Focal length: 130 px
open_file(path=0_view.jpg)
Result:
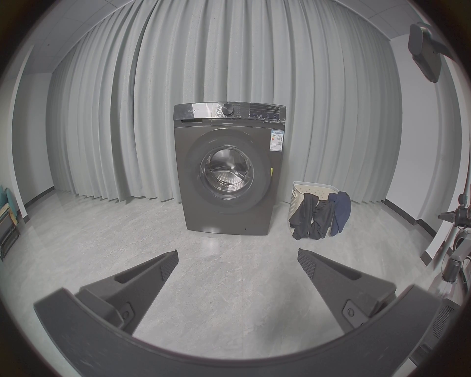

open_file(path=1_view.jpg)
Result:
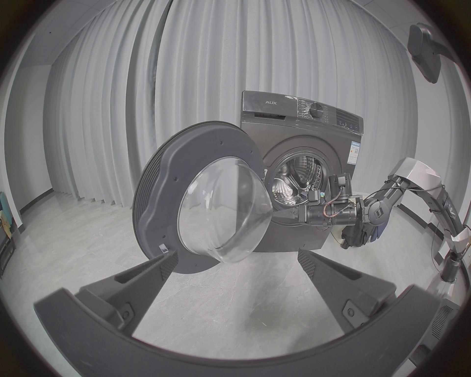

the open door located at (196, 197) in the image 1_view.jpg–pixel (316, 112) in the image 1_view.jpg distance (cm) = 53
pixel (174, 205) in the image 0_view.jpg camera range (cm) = 124
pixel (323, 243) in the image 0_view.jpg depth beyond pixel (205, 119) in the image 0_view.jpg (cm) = 21
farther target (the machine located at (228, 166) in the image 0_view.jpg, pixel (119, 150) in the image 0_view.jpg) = pixel (119, 150) in the image 0_view.jpg
